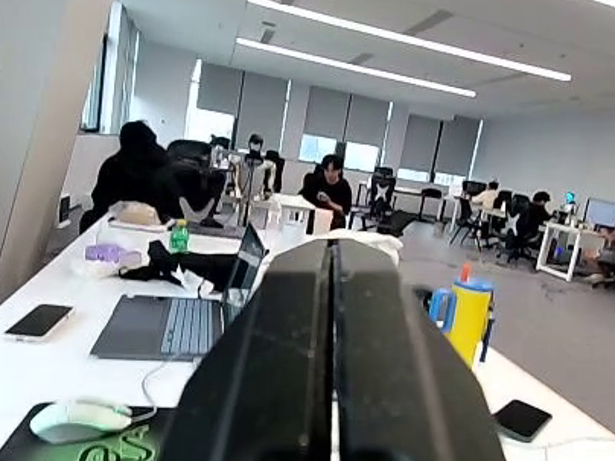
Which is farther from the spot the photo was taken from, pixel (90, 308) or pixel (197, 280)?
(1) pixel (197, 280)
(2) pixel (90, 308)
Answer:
1
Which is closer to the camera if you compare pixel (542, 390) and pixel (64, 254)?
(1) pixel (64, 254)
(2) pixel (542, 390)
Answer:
2
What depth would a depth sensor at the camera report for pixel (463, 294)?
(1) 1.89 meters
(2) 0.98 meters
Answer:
2
